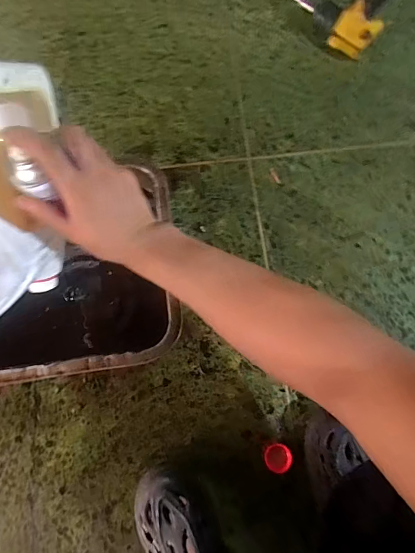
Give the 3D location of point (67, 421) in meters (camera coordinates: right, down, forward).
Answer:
(-0.251, 0.261, 0.639)

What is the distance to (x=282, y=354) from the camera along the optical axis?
1.059 feet

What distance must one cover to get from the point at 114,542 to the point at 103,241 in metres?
0.536

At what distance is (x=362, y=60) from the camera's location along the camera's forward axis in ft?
2.692

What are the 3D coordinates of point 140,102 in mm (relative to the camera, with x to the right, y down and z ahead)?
(-151, -391, 793)

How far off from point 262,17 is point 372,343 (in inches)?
34.62

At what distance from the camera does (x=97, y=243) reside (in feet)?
1.179

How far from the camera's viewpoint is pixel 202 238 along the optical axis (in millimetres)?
721

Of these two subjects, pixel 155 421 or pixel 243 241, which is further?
pixel 243 241

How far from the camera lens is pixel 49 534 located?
594 mm

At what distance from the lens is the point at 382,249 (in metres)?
0.709

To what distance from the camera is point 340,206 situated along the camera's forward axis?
73.0 cm

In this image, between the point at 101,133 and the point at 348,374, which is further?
the point at 101,133

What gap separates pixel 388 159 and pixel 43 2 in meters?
0.871

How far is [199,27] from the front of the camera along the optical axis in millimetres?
833

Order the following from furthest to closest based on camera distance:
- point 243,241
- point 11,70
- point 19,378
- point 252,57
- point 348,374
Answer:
point 252,57, point 243,241, point 19,378, point 11,70, point 348,374

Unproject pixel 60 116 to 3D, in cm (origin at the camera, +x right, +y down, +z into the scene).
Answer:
(-32.2, -35.1, 77.9)

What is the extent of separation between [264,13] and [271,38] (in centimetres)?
7.4

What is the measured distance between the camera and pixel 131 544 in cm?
59.2

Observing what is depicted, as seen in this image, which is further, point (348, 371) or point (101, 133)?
point (101, 133)

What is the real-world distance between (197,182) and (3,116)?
37.1 centimetres

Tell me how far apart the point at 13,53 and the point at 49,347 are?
26.65 inches

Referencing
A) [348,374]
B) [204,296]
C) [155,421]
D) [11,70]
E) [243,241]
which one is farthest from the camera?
[243,241]
